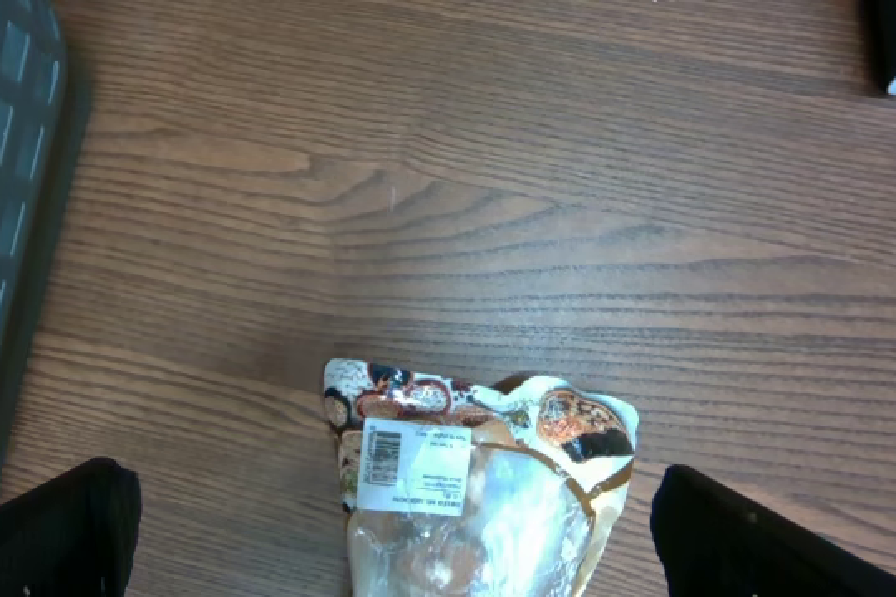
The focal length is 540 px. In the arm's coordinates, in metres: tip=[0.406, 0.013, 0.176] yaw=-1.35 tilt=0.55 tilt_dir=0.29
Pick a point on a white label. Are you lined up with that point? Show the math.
White label: at (413, 453)
Going straight down, the gripper lands at: (401, 405)
Gap right in the image ≈ 0.006 m
Gap up in the image ≈ -0.021 m
Image right, in the arm's axes = (cos(yaw), sin(yaw)) = (cos(-1.35), sin(-1.35)) = (0.219, -0.976)
Image up, in the arm's axes = (-sin(yaw), cos(yaw)) = (0.976, 0.219)
Move = gap right × image right + gap up × image up = 0.006 × (0.219, -0.976) + (-0.021) × (0.976, 0.219) = (-0.019, -0.010) m
New position = tip + move = (0.406, 0.013) + (-0.019, -0.010) = (0.387, 0.003) m
Length of the move = √((-0.019)² + (-0.010)²) = 0.021 m
Lined up (within 0.02 m)? 0.021 ≥ 0.02, so no
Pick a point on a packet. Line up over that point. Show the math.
Packet: at (483, 471)
Going straight down, the gripper lands at: (401, 405)
Gap right in the image ≈ 0.038 m
Gap up in the image ≈ -0.029 m
Image right, in the arm's axes = (cos(yaw), sin(yaw)) = (cos(-1.35), sin(-1.35)) = (0.219, -0.976)
Image up, in the arm's axes = (-sin(yaw), cos(yaw)) = (0.976, 0.219)
Move = gap right × image right + gap up × image up = 0.038 × (0.219, -0.976) + (-0.029) × (0.976, 0.219) = (-0.020, -0.043) m
New position = tip + move = (0.406, 0.013) + (-0.020, -0.043) = (0.386, -0.030) m
Length of the move = √((-0.020)² + (-0.043)²) = 0.047 m
Lined up to begin with (within 0.02 m)? 0.047 ≥ 0.02, so no
